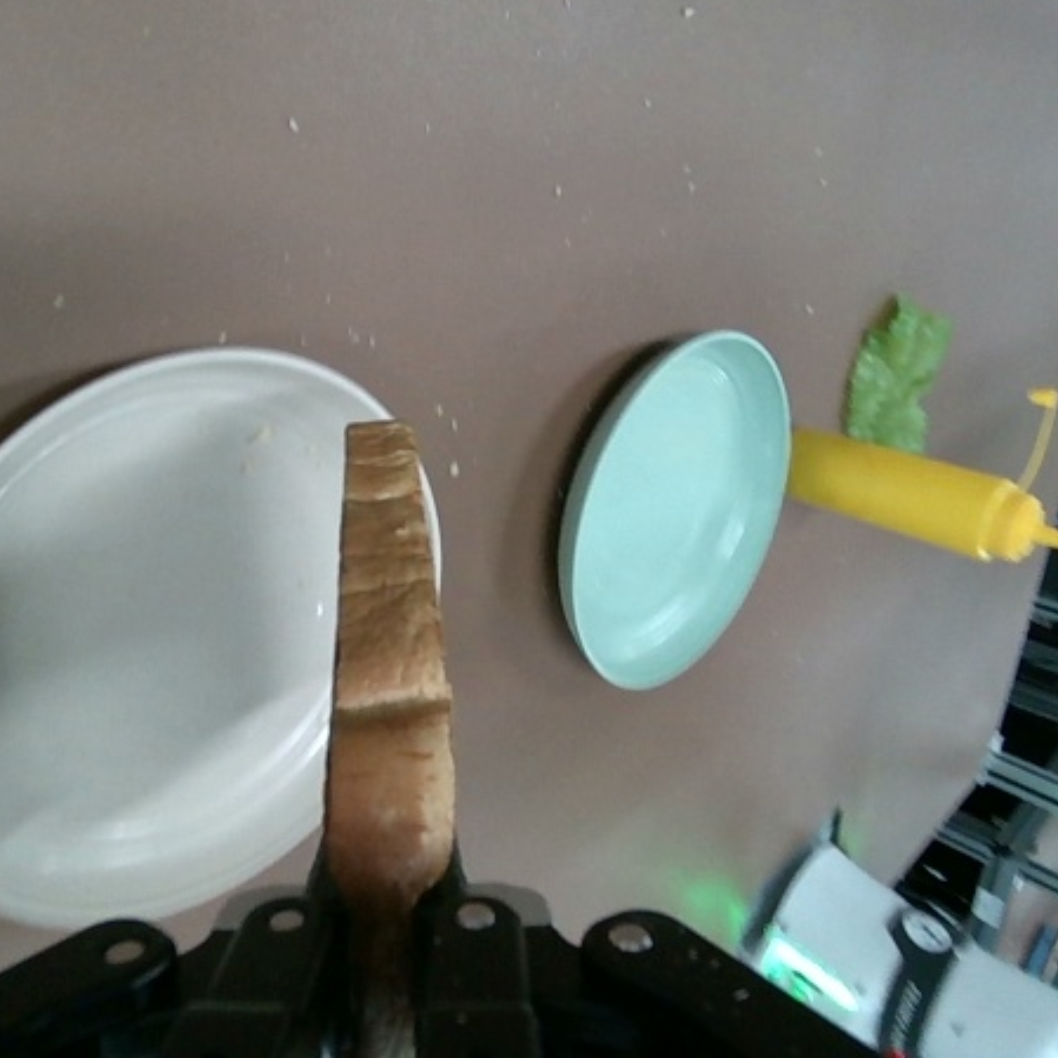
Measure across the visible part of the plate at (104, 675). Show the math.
Actual size ~ 18.9 cm
Opposite edges: (65, 924), (164, 360)
Apparent size = sqrt((164 - 65)**2 + (924 - 360)**2) = 573 px
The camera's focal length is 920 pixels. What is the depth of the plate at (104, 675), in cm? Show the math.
Distance = focal length * actual size / apparent size = 920 * 18.9 / 573 = 30.3 cm
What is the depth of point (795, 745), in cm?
79.9
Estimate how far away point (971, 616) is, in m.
1.111
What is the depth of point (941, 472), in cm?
53.6
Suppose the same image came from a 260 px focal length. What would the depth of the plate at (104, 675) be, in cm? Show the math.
Distance = focal length * actual size / apparent size = 260 * 18.9 / 573 = 8.6 cm
